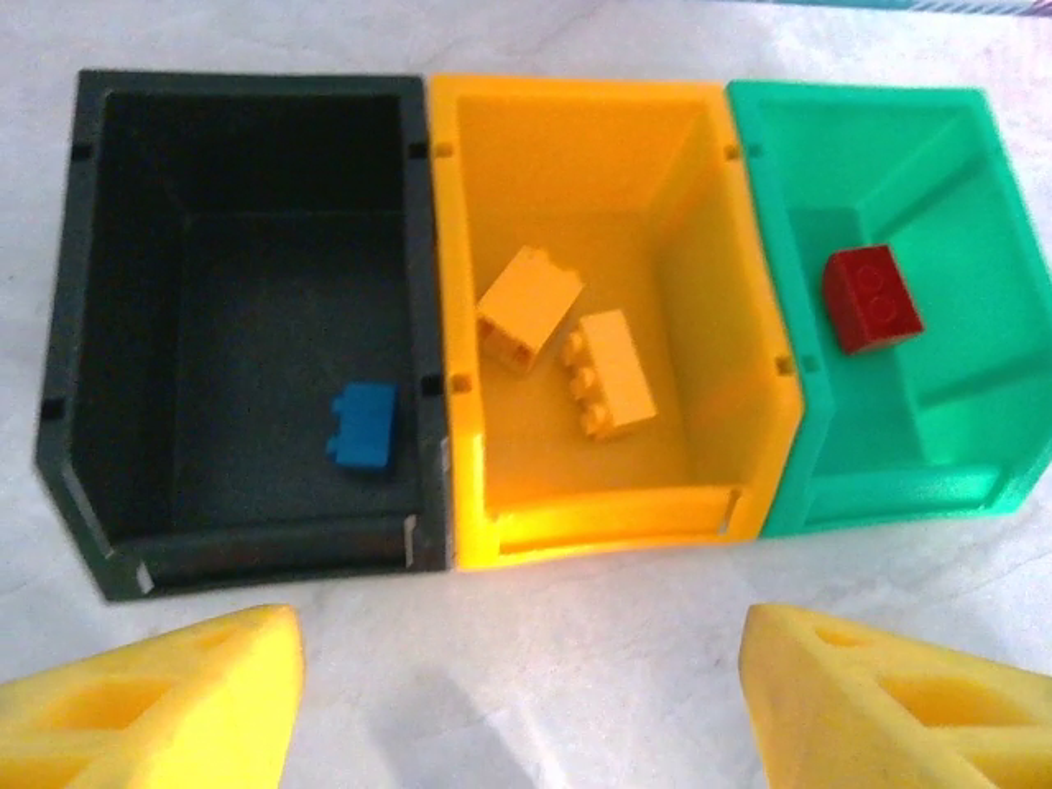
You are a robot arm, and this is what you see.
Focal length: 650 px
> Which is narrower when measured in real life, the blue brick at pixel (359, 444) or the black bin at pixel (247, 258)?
The blue brick
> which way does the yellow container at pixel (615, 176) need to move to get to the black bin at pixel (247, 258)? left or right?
Left
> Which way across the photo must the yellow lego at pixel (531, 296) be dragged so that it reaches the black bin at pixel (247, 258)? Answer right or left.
Left
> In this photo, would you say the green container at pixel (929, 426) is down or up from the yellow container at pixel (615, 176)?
Down
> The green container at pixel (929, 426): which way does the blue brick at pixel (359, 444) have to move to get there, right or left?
Right
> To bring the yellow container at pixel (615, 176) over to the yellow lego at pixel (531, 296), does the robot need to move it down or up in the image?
Down
